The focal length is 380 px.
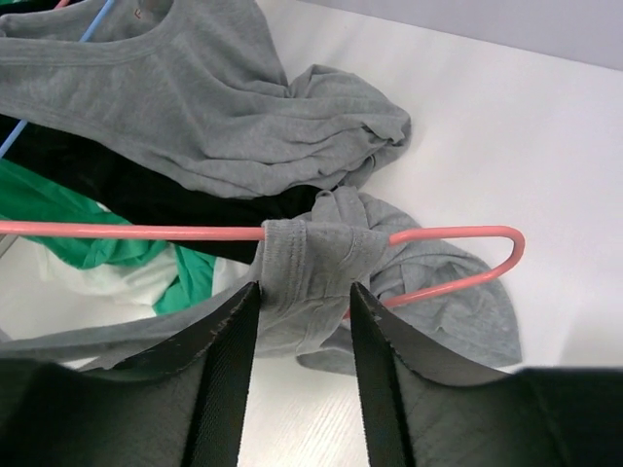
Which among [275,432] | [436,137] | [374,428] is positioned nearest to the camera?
[374,428]

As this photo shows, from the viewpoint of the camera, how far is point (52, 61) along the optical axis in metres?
0.245

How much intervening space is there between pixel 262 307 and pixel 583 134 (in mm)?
507

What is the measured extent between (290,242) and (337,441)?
323 mm

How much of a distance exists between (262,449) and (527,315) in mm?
313

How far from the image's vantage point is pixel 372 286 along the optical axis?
1.376 ft

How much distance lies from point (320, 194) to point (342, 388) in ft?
0.711

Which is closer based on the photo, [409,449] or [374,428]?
[409,449]

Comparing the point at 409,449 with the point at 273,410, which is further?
the point at 273,410

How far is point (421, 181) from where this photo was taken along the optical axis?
1.603ft

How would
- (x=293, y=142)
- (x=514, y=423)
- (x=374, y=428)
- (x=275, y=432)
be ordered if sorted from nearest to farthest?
(x=514, y=423), (x=374, y=428), (x=275, y=432), (x=293, y=142)

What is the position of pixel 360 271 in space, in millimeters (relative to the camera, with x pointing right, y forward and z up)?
(20, 159, -15)

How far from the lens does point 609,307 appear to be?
389mm

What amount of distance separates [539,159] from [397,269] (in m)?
0.235

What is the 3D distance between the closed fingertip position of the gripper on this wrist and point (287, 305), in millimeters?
11

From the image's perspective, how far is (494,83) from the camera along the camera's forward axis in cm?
52.9

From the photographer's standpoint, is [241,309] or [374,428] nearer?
[374,428]

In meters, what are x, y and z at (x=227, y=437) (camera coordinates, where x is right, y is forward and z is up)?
(-0.020, 0.088, -0.047)

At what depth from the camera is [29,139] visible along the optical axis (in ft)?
0.928

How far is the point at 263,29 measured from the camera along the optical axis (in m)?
0.429

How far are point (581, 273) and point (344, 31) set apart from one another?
0.500 metres

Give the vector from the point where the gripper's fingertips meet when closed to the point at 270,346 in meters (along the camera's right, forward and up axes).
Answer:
(-0.016, 0.036, -0.033)

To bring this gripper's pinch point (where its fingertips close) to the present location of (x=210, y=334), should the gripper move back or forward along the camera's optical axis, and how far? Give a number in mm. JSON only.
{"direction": "back", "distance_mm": 56}

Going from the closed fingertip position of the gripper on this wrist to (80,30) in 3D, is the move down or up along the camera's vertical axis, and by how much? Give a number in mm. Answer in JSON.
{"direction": "up", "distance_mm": 162}

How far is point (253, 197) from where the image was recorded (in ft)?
1.396

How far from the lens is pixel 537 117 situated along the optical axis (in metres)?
0.494

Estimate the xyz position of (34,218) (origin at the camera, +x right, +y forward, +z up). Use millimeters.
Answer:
(-302, 411, 20)
